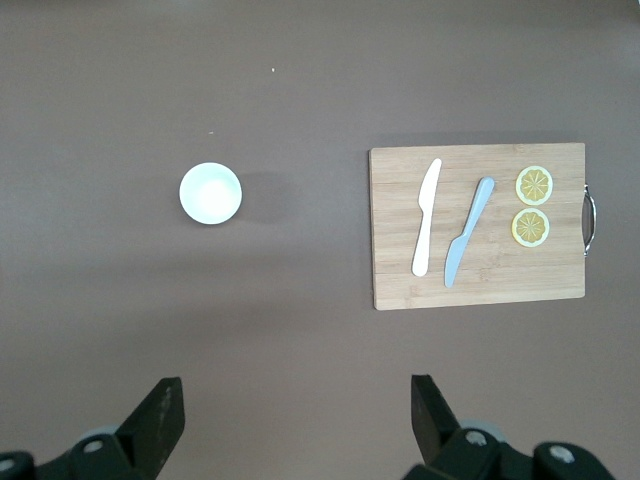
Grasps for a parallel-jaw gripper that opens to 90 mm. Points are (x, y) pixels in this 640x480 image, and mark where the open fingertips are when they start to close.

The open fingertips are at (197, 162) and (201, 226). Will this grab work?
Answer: Yes

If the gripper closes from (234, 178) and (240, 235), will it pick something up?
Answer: No

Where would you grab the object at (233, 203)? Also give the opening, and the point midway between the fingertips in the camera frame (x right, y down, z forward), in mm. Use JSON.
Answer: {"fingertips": [[207, 225], [225, 164]], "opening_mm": 90, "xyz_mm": [-150, -65, 546]}

